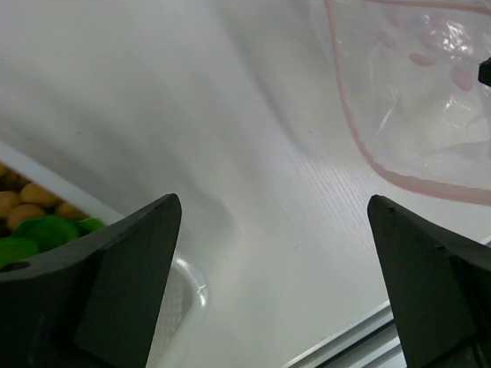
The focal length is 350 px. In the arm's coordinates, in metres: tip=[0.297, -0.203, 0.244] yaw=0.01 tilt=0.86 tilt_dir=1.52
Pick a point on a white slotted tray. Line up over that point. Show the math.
White slotted tray: pixel (185, 301)
Going straight down, the gripper lands at: (263, 174)
Gap right in the image ≈ -0.069 m
Gap up in the image ≈ -0.107 m
Image right, in the arm's axes = (cos(yaw), sin(yaw)) = (cos(0.01), sin(0.01)) = (1.000, 0.010)
Image up, in the arm's axes = (-sin(yaw), cos(yaw)) = (-0.010, 1.000)
Move = gap right · image right + gap up · image up = -0.069 · (1.000, 0.010) + (-0.107) · (-0.010, 1.000) = (-0.068, -0.108) m
Target = tip + move = (0.297, -0.203) + (-0.068, -0.108) = (0.229, -0.311) m
Distance to move = √((-0.068)² + (-0.108)²) = 0.128 m
Already lined up (within 0.02 m)? 0.128 ≥ 0.02, so no
